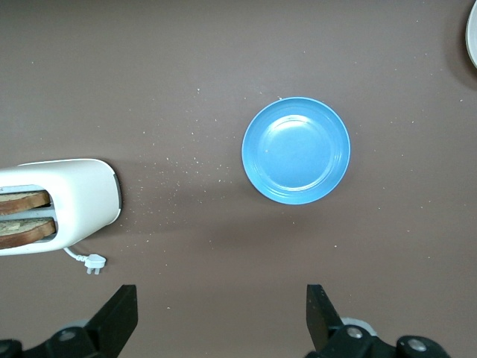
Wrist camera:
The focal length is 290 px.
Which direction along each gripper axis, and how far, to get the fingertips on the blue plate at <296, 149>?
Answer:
It's 114 mm right, 90 mm up and 394 mm forward.
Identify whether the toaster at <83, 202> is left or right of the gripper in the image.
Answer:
Left, no doubt.
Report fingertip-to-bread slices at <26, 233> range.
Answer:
360 mm, roughly.
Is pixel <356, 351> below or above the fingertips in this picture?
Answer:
In the picture, pixel <356, 351> is below the fingertips.
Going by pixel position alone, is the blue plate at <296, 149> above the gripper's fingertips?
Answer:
Yes.
